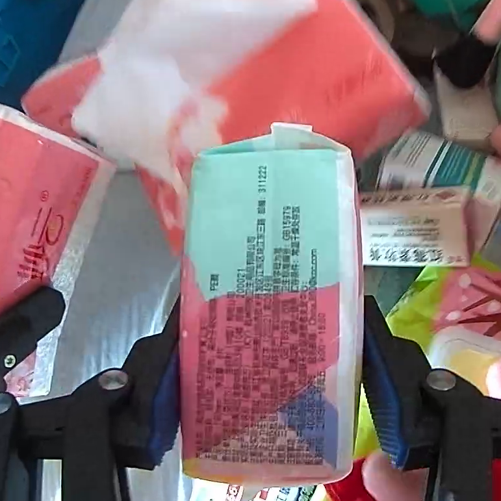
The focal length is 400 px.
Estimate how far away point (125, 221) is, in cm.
27.0
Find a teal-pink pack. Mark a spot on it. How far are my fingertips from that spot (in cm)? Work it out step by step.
Where the fingertips would meet: at (276, 311), depth ≈ 12.9 cm
Teal-pink pack: at (274, 302), depth ≈ 9.2 cm
Forward = object depth - fingertip depth = 9.2 - 12.9 = -3.7 cm
Right of the fingertips ≈ -0.1 cm
Down from the fingertips ≈ -1.3 cm
Total distance = sqrt(forward^2 + right^2 + down^2) = sqrt((-3.7)^2 + (-0.1)^2 + (-1.3)^2) = 3.9 cm
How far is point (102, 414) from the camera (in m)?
0.064
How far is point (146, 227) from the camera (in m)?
0.262
